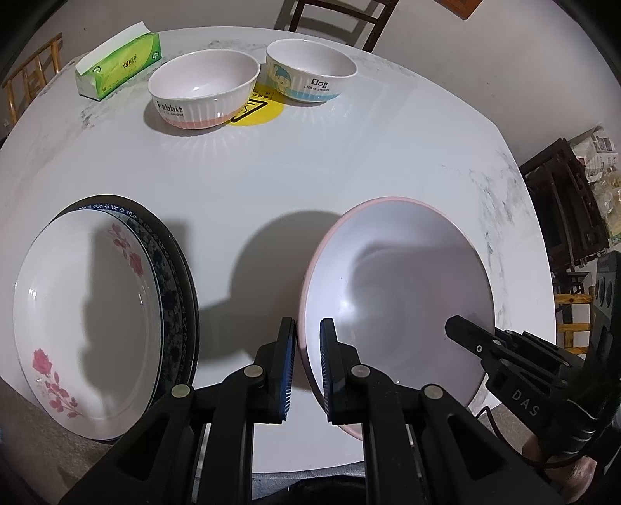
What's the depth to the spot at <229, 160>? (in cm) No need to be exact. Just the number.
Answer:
21
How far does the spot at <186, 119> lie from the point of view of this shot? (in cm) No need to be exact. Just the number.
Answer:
17
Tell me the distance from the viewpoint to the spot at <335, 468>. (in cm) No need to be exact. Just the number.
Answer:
16
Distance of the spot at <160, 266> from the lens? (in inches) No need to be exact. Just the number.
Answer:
6
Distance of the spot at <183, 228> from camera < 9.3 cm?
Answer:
no
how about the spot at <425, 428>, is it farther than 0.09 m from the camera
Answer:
no
